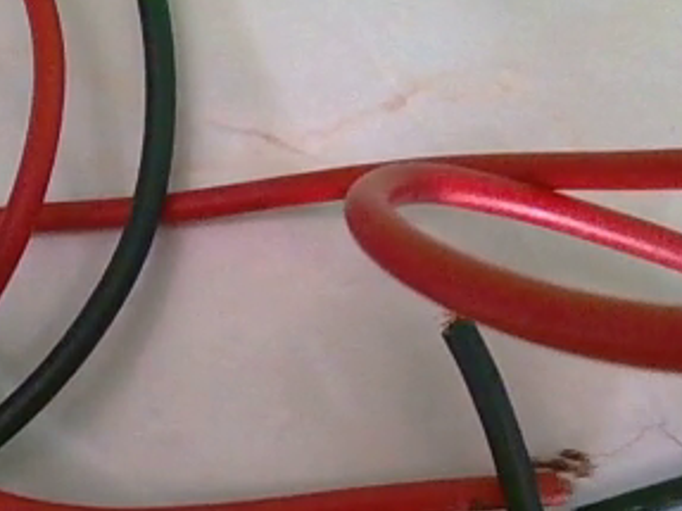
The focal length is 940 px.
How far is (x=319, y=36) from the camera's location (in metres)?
0.098

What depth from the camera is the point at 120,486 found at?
9.4cm

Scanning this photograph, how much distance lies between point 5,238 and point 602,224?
0.058 m

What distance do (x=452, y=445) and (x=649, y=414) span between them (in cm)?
1.9

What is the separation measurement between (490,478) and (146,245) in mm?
41

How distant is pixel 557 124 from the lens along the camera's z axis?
0.096 meters

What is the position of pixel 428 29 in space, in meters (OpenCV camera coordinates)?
(0.009, -0.023, 0.098)

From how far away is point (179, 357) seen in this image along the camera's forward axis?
0.096 meters

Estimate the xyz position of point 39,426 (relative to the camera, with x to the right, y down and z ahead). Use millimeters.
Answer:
(-32, 18, 96)

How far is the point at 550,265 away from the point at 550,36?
0.023 m

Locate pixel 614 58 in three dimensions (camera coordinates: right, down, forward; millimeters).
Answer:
(27, -19, 96)

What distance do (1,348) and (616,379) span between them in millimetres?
63

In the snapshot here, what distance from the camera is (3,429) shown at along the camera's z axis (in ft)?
0.297

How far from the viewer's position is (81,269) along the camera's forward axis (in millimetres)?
97

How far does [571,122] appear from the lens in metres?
0.096

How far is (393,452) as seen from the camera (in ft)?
0.305

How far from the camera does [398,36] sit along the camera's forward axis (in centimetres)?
9.8
